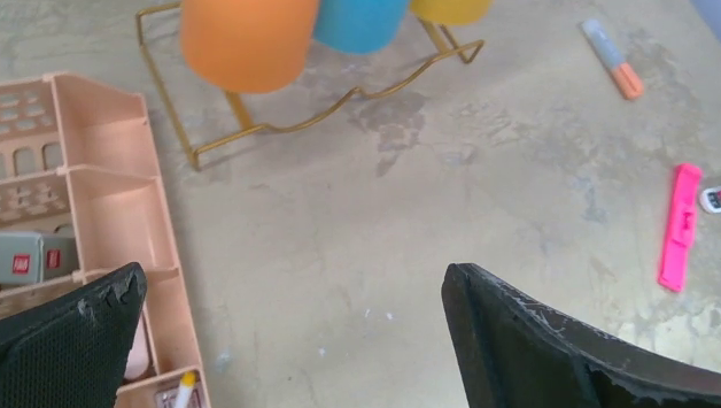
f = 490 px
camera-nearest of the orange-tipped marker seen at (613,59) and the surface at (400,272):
The surface at (400,272).
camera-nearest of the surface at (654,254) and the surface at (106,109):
The surface at (106,109).
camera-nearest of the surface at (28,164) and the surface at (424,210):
The surface at (28,164).
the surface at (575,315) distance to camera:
51 centimeters.
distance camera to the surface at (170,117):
47 centimeters.
